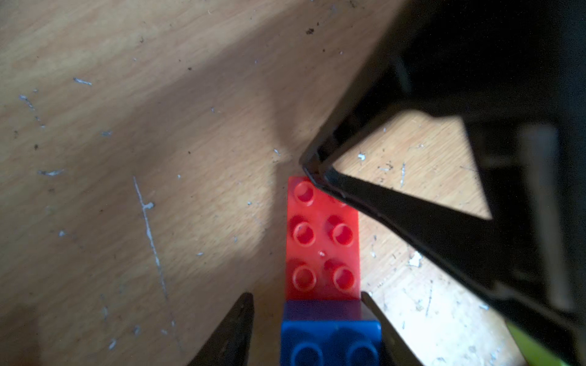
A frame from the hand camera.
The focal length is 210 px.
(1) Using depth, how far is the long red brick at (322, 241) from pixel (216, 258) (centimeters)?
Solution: 5.4 centimeters
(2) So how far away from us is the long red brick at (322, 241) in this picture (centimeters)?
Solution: 8.9 centimeters
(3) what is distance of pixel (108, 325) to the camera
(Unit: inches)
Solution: 3.9 inches
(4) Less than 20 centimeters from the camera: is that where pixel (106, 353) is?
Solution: yes
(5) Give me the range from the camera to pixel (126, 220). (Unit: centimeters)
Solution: 10.7 centimeters
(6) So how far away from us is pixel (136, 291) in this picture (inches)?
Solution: 4.0 inches
